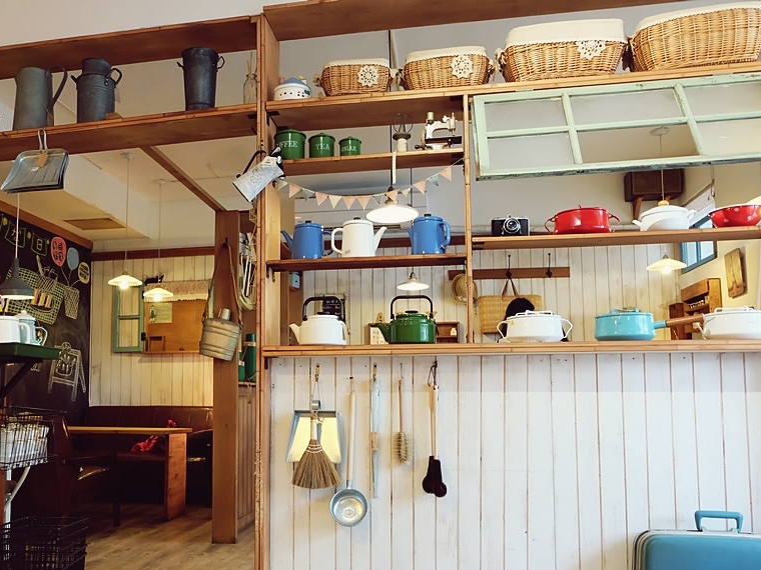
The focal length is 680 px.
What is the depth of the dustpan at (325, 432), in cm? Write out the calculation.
Edge pixels: (286, 449), (341, 449)
Actual span: about 23.4 cm
Span in the image = 341 - 286 = 55 px
Depth = focal length * actual span / span in the image = 680 * 23.4 / 55 = 289.3 cm
